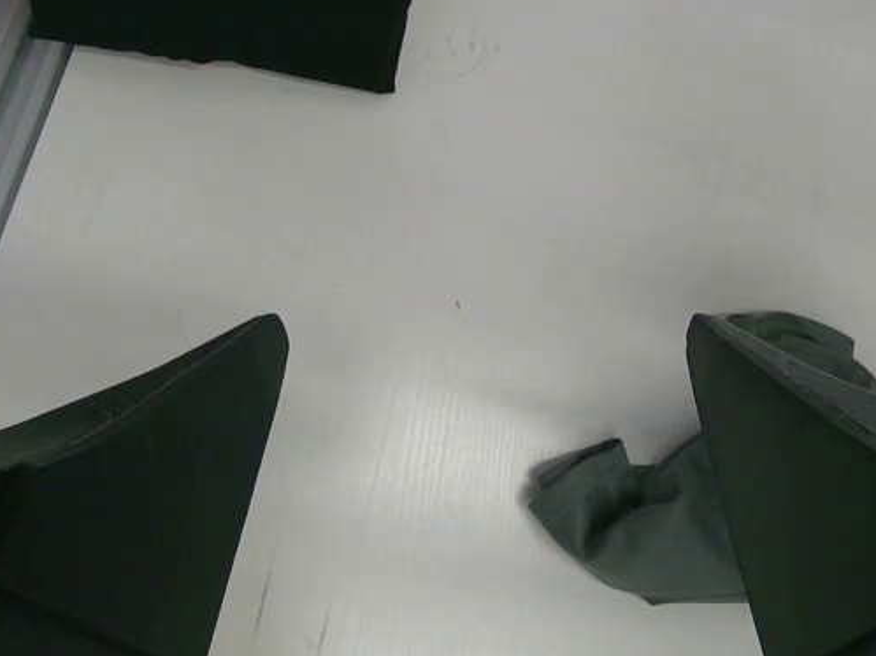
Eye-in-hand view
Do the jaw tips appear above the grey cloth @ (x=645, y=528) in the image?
Yep.
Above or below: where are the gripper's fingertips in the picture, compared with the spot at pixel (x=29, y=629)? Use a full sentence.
The gripper's fingertips appear above the spot at pixel (x=29, y=629) in the picture.
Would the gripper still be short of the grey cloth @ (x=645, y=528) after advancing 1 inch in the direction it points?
yep
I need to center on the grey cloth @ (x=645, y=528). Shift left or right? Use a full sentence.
Relative to the end effector, the grey cloth @ (x=645, y=528) falls on the right.
